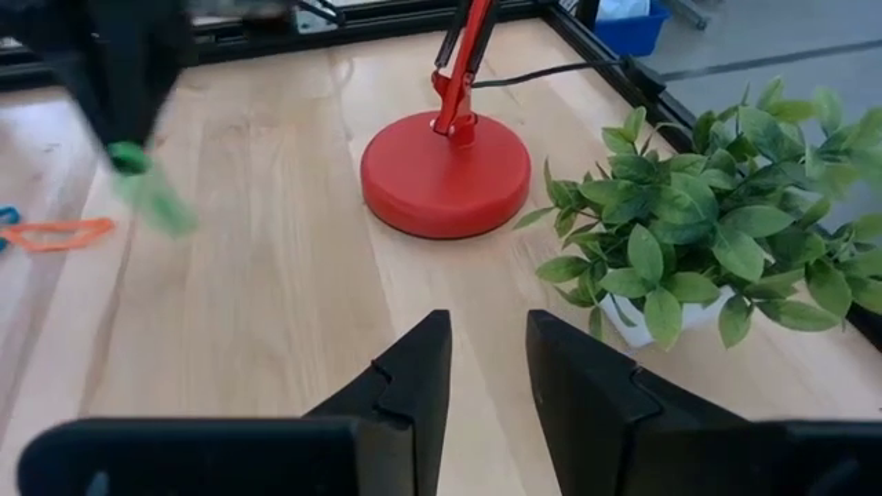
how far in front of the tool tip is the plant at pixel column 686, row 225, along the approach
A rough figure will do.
9 centimeters more.
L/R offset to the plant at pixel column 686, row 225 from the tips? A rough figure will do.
9 centimeters to the right, roughly.
